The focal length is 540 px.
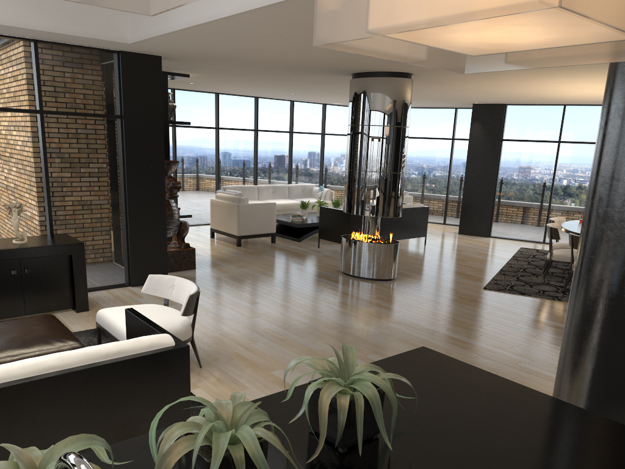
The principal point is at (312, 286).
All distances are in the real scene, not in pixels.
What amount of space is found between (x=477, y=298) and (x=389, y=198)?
1744 millimetres

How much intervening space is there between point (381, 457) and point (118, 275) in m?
5.92

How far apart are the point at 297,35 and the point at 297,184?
7.99 m

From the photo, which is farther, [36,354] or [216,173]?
[216,173]

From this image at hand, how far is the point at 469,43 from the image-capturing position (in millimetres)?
1201

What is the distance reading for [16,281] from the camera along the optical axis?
209 inches

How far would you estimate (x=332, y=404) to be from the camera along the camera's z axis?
4.60 feet

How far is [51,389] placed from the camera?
2.51m

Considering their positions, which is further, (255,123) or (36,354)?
(255,123)

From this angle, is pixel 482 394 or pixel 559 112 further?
pixel 559 112

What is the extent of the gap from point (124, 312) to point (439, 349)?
2.84 m

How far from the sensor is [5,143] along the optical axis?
5.60 m

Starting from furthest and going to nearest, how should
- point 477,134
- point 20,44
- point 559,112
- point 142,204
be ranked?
point 477,134
point 559,112
point 142,204
point 20,44

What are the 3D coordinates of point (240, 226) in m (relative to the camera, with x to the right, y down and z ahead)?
(-1.26, -1.03, 9.40)

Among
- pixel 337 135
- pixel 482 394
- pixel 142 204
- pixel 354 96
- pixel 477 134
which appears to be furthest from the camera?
pixel 337 135

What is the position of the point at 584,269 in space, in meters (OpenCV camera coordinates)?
(1.31, -0.08, 2.59)

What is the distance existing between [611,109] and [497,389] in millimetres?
1469

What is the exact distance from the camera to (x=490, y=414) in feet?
5.37

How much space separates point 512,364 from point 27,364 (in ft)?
12.7

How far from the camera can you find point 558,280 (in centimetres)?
794

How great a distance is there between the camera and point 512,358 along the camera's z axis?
16.2 ft

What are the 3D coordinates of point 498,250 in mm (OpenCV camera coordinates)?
(3526, -684, 10223)

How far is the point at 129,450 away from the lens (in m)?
1.37
